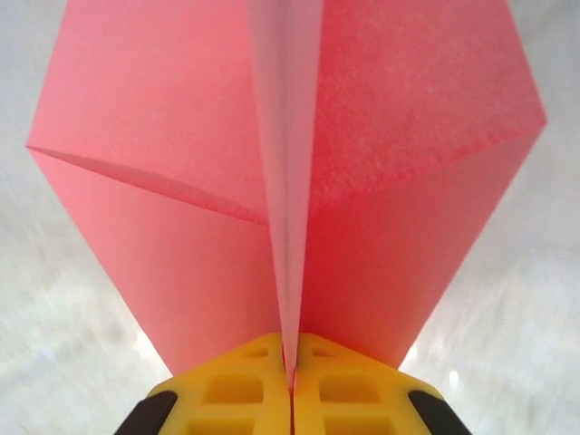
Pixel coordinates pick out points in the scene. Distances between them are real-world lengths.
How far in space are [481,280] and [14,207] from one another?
17.1 centimetres

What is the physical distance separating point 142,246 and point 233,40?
0.196 feet

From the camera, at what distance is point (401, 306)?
0.095 m

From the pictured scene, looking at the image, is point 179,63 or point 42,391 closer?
point 179,63

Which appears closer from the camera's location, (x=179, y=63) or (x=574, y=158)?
(x=179, y=63)

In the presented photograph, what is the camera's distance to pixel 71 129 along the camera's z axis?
9.4 centimetres

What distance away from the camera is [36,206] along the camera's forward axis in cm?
12.9

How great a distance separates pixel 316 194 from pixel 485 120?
0.184 ft

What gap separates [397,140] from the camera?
96 millimetres

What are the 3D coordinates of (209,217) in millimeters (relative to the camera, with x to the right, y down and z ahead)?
(-20, 0, 94)

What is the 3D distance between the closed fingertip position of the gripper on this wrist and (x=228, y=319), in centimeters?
1.9

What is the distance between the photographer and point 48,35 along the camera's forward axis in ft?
0.392

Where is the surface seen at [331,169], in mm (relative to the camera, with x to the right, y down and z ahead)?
(12, -13, 94)

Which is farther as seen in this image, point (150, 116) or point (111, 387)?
point (111, 387)

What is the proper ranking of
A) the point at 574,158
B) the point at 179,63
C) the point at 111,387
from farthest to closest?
the point at 111,387
the point at 574,158
the point at 179,63

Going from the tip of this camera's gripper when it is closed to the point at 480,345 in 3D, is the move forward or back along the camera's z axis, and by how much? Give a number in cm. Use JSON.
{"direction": "forward", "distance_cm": 3.6}

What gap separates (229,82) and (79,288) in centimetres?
9.7

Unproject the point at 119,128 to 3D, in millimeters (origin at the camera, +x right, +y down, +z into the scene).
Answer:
(-44, -24, 93)

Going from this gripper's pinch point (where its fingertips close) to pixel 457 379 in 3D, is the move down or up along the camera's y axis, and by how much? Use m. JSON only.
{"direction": "down", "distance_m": 0.025}

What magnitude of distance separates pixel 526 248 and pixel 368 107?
0.259ft

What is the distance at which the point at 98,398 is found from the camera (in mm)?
140

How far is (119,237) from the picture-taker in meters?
0.098

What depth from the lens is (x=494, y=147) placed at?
105 mm

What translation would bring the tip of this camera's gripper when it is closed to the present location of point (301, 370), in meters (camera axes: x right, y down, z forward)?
(0.002, -0.005, -0.022)

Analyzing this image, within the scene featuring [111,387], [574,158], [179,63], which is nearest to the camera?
[179,63]

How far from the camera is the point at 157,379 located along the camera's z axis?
0.137 meters

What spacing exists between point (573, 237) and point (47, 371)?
0.201 m
